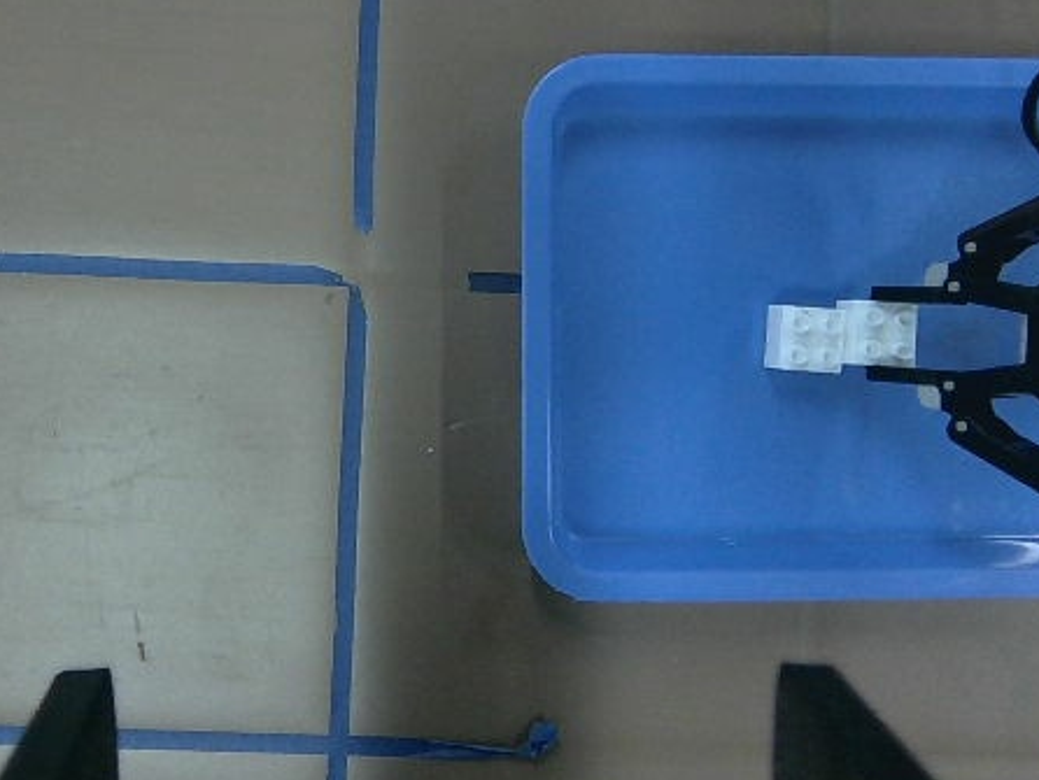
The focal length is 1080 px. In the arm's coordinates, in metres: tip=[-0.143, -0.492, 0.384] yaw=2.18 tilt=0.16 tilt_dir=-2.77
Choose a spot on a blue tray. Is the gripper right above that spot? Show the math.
Blue tray: at (700, 192)
Spot straight below the gripper: (370, 436)
Offset right in the picture ≈ 0.173 m
Offset up in the picture ≈ 0.123 m
Picture right, in the arm's axes = (cos(yaw), sin(yaw)) = (cos(2.18), sin(2.18)) = (-0.572, 0.820)
Picture up, in the arm's axes = (-sin(yaw), cos(yaw)) = (-0.820, -0.572)
Move = offset right × picture right + offset up × picture up = 0.173 × (-0.572, 0.820) + 0.123 × (-0.820, -0.572) = (-0.200, 0.072) m
Goal = tip + move = (-0.143, -0.492) + (-0.200, 0.072) = (-0.343, -0.420) m
Length of the move = √((-0.200)² + 0.072²) = 0.213 m
Lined up (within 0.02 m)? 0.213 ≥ 0.02, so no
